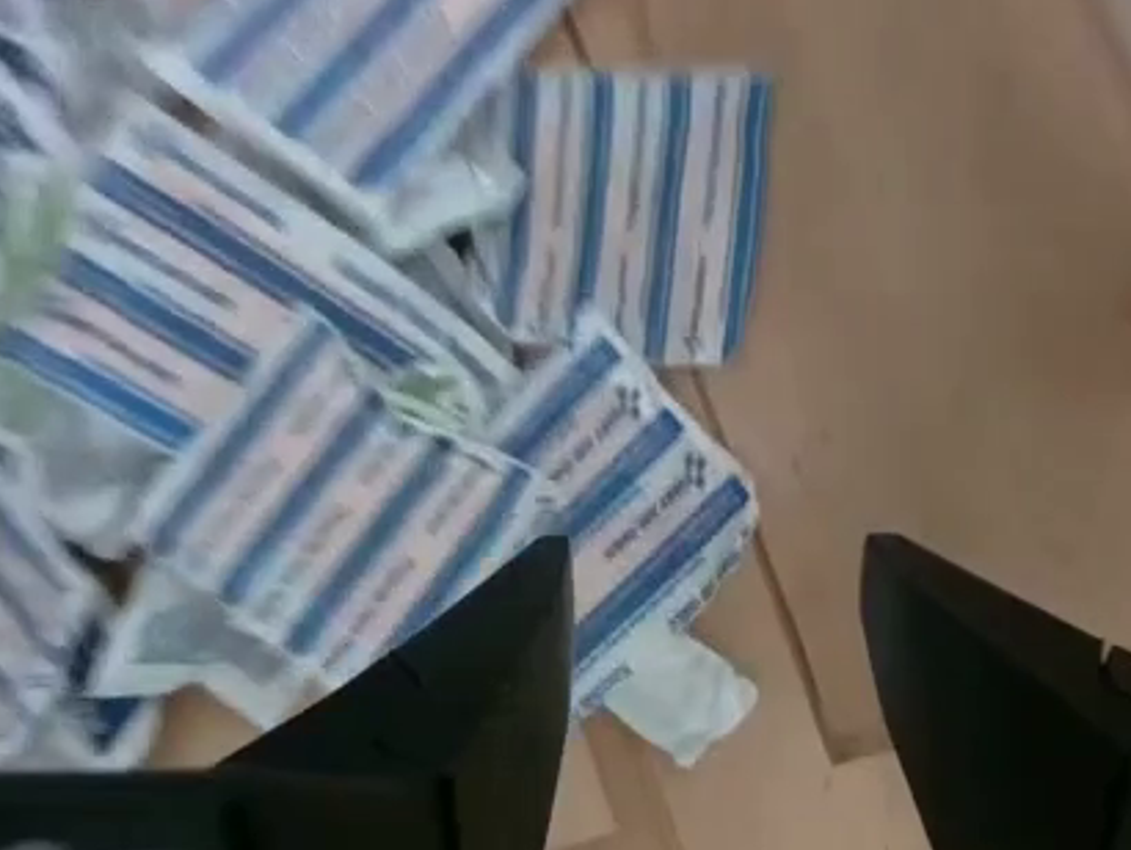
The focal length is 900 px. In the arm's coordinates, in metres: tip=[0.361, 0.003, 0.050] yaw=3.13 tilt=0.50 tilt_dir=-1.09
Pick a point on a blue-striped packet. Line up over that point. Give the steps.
Blue-striped packet: pixel (633, 503)
Spot straight below the gripper: (786, 558)
Gap right in the picture ≈ -0.028 m
Gap up in the picture ≈ 0.011 m
Picture right, in the arm's axes = (cos(yaw), sin(yaw)) = (cos(3.13), sin(3.13)) = (-1.000, 0.012)
Picture up, in the arm's axes = (-sin(yaw), cos(yaw)) = (-0.012, -1.000)
Move = gap right × picture right + gap up × picture up = -0.028 × (-1.000, 0.012) + 0.011 × (-0.012, -1.000) = (0.028, -0.011) m
Target = tip + move = (0.361, 0.003) + (0.028, -0.011) = (0.389, -0.008) m
Length of the move = √(0.028² + (-0.011)²) = 0.030 m
Lined up to begin with (within 0.02 m)? 0.030 ≥ 0.02, so no
